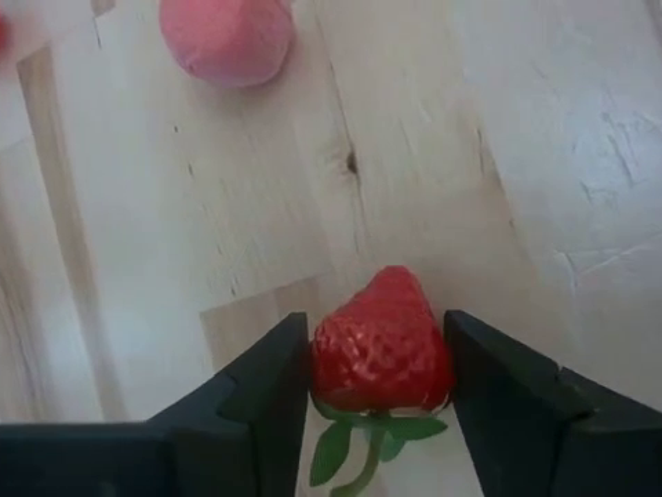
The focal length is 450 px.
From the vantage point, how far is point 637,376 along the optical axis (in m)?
0.099

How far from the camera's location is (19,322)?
151mm

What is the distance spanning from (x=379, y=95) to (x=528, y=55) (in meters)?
0.037

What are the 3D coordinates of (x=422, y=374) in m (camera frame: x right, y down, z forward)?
(0.018, 0.025, 0.088)

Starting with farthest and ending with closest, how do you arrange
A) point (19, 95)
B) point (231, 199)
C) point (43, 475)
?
point (19, 95) → point (231, 199) → point (43, 475)

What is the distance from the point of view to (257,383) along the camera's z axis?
69 mm

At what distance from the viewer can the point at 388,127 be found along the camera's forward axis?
11.6 cm

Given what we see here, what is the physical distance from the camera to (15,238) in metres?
0.152

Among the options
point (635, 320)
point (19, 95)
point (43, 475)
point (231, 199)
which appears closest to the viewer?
point (43, 475)

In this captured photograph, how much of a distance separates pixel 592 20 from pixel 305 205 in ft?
0.266

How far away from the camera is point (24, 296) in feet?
0.495

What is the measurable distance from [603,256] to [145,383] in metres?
0.131

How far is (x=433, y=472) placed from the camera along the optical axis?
0.112 m

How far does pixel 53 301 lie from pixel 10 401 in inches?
1.56

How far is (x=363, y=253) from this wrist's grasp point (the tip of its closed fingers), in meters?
0.020

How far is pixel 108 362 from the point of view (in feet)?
0.463

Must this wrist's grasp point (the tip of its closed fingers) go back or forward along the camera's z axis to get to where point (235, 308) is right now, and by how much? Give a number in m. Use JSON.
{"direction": "forward", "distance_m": 0.019}

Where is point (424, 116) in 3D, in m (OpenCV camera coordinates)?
(0.024, -0.033, 0.113)

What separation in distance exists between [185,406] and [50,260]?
0.373 feet

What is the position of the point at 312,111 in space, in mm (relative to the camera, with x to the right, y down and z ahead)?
(-5, -37, 122)

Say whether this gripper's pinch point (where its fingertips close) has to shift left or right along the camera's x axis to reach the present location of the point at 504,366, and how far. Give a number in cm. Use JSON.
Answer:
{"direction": "right", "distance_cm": 1.7}

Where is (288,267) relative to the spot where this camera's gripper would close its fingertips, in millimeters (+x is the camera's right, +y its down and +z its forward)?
(-23, -14, 15)

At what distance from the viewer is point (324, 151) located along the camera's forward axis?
0.121 metres

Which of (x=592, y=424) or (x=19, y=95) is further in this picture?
(x=19, y=95)

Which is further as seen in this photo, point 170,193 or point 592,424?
point 170,193

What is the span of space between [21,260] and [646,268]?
183 millimetres

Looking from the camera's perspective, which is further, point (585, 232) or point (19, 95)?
point (19, 95)
